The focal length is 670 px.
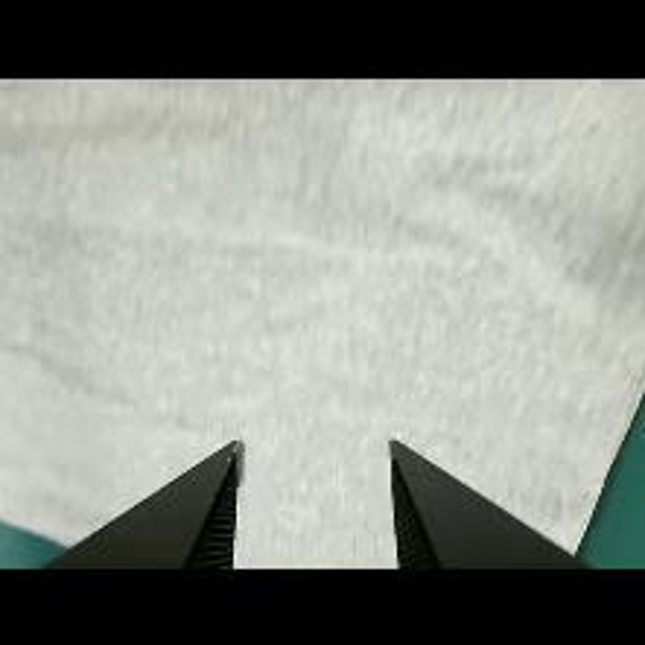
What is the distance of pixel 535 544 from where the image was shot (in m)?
0.110

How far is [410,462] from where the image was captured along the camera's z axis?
0.149 meters

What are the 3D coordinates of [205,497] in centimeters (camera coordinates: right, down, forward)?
(-2.3, 3.5, 13.1)

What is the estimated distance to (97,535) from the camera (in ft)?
0.365

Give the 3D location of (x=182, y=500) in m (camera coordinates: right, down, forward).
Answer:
(-0.027, 0.035, 0.127)

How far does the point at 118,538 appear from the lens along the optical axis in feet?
0.360

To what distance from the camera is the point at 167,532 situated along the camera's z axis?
113mm

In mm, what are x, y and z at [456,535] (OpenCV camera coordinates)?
(23, 37, 115)

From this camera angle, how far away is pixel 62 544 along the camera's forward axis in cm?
40.4

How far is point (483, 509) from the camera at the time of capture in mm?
124

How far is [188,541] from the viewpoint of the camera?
0.384 feet

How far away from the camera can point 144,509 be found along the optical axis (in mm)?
122

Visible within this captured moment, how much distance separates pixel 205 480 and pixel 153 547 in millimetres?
31
